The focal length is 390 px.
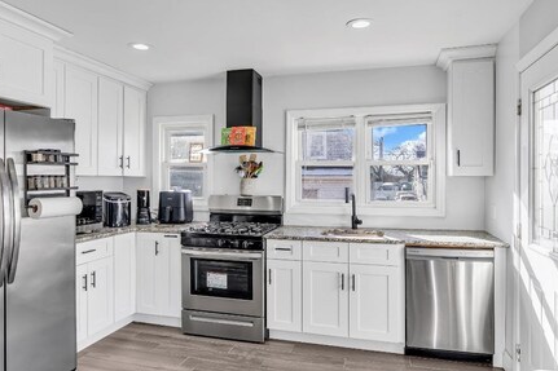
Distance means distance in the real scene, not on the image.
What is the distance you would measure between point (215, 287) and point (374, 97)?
7.75ft

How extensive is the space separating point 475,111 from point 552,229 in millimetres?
1392

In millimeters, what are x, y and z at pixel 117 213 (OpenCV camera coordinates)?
(-1571, 279, 3808)

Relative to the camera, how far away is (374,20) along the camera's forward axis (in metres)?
2.69

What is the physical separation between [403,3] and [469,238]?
73.6 inches

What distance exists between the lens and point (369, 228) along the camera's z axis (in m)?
3.80

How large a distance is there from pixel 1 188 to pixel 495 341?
3.44m

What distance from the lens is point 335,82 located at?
156 inches

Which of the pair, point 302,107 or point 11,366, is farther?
point 302,107

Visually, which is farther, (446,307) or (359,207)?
(359,207)

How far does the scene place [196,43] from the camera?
3154 millimetres

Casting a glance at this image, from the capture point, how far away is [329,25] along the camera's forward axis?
2782 mm

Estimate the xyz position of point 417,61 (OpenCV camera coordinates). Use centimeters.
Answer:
(127, -113, 360)

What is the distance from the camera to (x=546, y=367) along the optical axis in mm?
2135

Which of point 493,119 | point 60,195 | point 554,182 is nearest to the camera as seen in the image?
point 554,182

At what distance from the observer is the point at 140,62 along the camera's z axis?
3.68m

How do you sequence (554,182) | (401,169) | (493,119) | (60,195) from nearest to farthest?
1. (554,182)
2. (60,195)
3. (493,119)
4. (401,169)

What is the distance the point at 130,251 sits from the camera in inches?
147

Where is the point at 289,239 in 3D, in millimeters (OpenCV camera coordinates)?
(89, 470, 3366)

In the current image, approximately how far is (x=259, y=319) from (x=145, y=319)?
4.05 ft

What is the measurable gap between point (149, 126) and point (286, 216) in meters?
1.92

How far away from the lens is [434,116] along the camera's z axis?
3702mm

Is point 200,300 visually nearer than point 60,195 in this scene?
No
